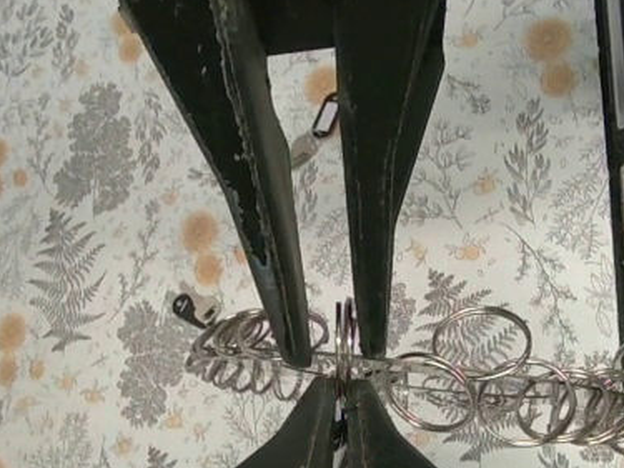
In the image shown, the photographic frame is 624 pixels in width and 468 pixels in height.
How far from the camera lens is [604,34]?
1.786ft

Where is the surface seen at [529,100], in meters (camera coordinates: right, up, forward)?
(0.183, 0.111, 0.548)

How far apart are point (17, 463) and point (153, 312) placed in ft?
0.680

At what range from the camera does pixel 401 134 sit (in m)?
0.118

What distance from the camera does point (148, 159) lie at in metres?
0.683

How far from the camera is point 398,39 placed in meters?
0.107

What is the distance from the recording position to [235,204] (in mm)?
121

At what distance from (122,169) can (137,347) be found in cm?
19.1

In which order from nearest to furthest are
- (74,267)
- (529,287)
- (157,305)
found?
1. (529,287)
2. (157,305)
3. (74,267)

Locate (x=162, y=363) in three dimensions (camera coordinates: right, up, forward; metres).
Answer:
(-0.140, -0.122, 0.603)

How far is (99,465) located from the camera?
0.596 meters

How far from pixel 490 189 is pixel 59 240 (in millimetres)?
445

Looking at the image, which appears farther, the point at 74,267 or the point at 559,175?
the point at 74,267

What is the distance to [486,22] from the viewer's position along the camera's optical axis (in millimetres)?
585

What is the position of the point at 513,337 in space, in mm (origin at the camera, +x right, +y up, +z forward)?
(157, -80, 492)

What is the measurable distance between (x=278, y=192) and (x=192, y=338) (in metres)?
0.493

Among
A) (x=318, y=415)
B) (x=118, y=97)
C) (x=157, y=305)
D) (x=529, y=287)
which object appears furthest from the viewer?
(x=118, y=97)

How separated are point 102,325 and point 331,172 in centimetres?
27.2

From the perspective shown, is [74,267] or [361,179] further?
[74,267]

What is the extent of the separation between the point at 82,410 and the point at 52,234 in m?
0.195

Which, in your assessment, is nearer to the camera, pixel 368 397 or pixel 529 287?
pixel 368 397

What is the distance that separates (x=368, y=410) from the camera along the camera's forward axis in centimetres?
11.5

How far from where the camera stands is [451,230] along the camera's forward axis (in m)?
0.538
